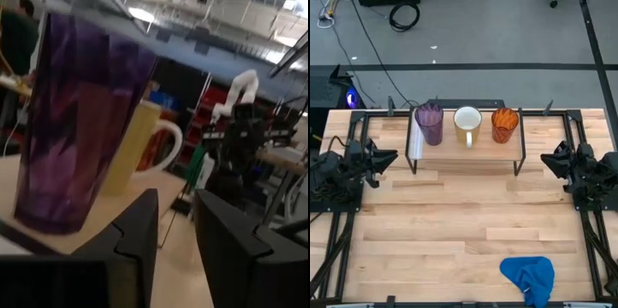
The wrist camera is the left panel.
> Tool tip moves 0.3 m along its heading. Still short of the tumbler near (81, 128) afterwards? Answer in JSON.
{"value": false}
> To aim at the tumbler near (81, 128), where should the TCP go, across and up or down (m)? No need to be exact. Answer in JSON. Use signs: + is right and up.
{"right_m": -0.07, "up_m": 0.00}
